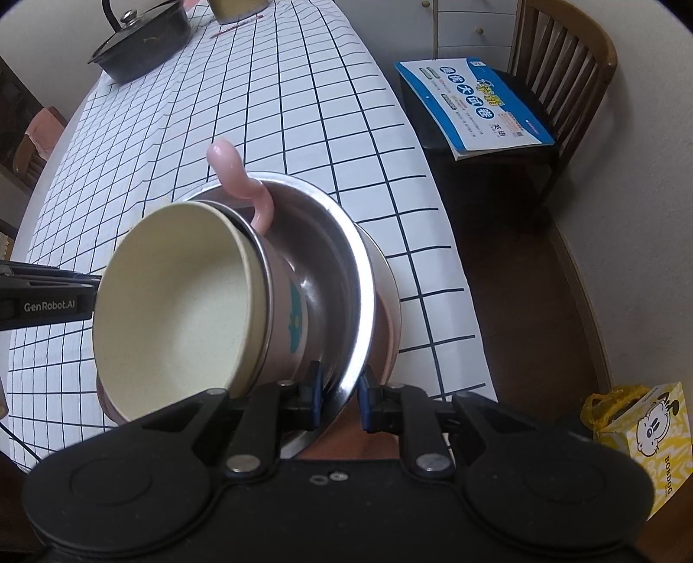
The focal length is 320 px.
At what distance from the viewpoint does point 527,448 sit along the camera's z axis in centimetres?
5.6

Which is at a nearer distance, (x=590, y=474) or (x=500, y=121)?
(x=590, y=474)

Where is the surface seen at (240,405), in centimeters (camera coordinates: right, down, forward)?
(-3.0, 3.3, 8.9)

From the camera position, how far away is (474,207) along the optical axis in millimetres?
1038

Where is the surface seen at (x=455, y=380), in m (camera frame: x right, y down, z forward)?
(0.081, 0.060, 0.211)

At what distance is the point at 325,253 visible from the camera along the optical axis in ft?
0.53

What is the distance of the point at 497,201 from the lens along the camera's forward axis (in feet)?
3.39

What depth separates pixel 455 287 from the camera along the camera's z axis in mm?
235

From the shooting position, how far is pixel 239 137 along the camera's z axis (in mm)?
338

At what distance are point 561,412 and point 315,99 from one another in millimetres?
1012

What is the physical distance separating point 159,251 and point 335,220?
0.09 meters

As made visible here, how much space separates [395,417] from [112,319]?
147 mm

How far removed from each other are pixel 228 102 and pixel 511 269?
3.078 ft

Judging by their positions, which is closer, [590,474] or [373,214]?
[590,474]

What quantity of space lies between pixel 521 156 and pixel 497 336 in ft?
1.72

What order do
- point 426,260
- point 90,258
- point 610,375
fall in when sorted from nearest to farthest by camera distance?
point 426,260
point 90,258
point 610,375

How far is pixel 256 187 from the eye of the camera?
15.3cm

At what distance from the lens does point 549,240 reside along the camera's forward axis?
953 mm

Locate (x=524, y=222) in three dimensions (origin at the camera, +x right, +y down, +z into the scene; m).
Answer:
(0.652, -0.255, 0.989)

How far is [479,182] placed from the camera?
1.07 meters

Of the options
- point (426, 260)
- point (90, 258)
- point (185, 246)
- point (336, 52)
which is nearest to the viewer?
point (185, 246)

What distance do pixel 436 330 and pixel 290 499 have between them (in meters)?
0.20

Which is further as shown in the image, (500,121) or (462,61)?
(462,61)
